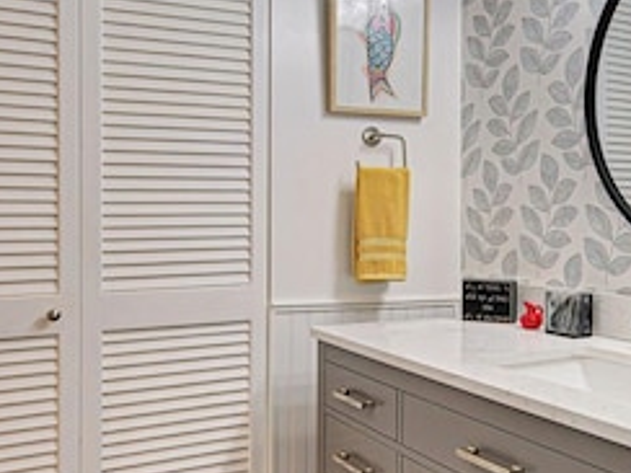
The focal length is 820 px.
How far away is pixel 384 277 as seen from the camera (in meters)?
2.38

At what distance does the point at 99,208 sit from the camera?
2.15 metres

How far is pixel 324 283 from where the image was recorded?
2.40m

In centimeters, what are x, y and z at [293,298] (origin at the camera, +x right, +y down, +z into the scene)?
(-5, 18, 237)

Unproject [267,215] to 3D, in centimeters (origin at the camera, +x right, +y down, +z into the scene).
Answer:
(-12, -6, 234)

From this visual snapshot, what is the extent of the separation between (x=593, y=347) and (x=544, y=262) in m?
0.41

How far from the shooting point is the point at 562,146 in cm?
219

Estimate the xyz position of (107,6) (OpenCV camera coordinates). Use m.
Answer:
(-0.51, -0.58, 2.16)

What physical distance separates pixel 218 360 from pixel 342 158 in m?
0.67

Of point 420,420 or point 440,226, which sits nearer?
point 420,420

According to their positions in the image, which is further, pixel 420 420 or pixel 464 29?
pixel 464 29

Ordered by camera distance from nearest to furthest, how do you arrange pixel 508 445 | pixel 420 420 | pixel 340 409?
pixel 508 445 < pixel 420 420 < pixel 340 409

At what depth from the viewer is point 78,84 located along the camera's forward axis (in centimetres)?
213

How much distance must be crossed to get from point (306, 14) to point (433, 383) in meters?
1.20

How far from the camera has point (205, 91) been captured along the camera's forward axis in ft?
7.42

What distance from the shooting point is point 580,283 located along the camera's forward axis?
2.13 metres

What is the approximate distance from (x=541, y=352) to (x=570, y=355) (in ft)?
0.22

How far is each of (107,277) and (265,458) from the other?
68 centimetres

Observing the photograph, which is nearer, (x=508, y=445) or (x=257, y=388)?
(x=508, y=445)

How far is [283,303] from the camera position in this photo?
2353mm

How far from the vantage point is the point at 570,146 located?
7.10 ft

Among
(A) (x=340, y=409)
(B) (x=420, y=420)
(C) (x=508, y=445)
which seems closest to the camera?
(C) (x=508, y=445)

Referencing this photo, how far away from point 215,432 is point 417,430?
0.77 meters
